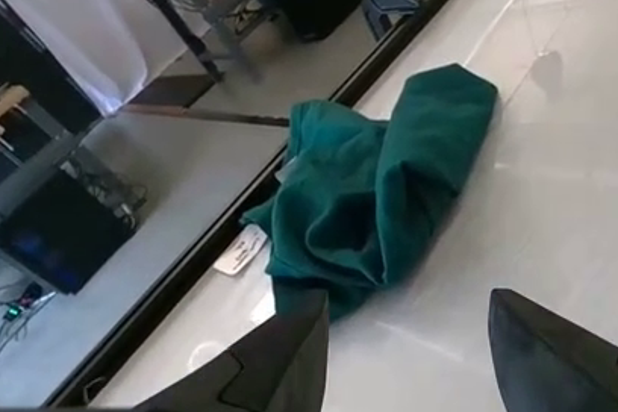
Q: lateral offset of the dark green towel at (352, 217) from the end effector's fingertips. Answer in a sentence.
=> The left/right displacement of the dark green towel at (352, 217) relative to the tool tip is 22mm to the left.
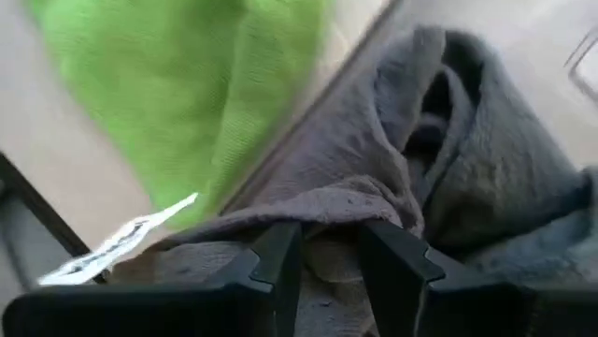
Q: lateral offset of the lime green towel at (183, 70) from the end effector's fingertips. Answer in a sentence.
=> The left/right displacement of the lime green towel at (183, 70) relative to the tool tip is 82mm to the left.
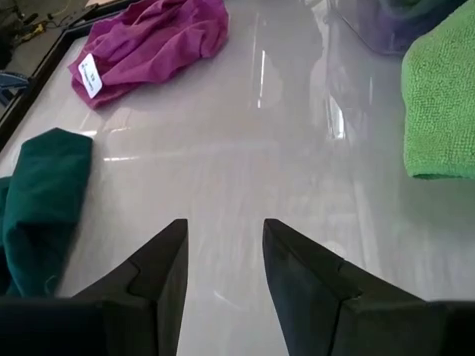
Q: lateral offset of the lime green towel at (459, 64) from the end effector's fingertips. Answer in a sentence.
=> The left/right displacement of the lime green towel at (459, 64) relative to the tool tip is 145mm to the right.
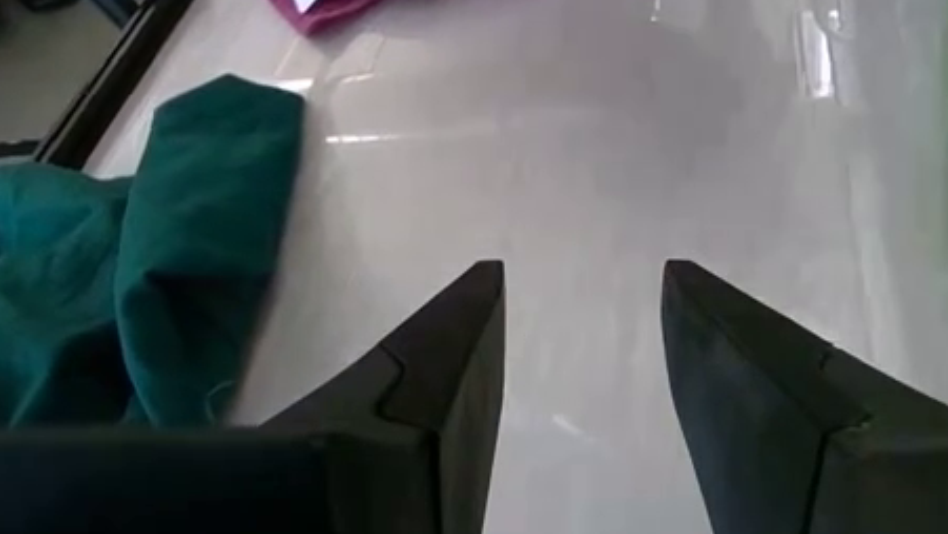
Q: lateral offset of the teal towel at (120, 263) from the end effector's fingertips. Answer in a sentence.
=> The left/right displacement of the teal towel at (120, 263) relative to the tool tip is 165mm to the left.
